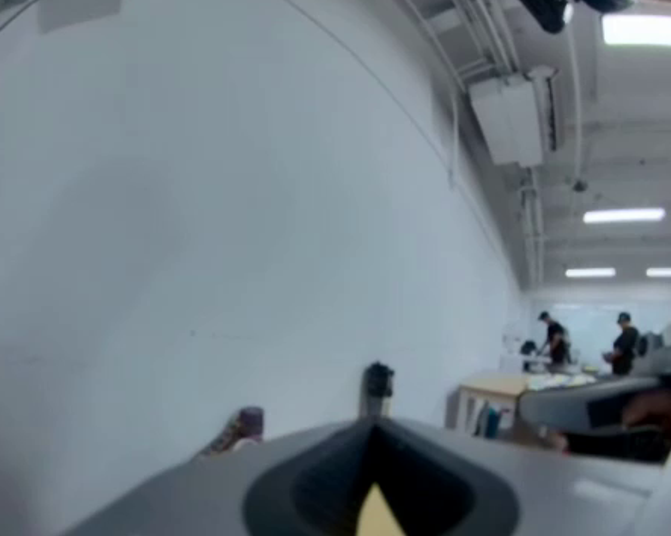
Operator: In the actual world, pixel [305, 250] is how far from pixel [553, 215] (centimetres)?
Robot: Around 413.6 cm, point to point.
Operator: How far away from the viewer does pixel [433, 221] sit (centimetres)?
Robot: Roughly 113.7 cm from the viewpoint.
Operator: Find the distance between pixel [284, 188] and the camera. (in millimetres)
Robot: Its depth is about 565 mm.
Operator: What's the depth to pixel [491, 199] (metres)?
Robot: I'd estimate 2.561 m.
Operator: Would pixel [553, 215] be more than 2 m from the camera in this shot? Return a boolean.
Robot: True
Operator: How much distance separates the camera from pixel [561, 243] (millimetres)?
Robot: It's about 3070 mm away.
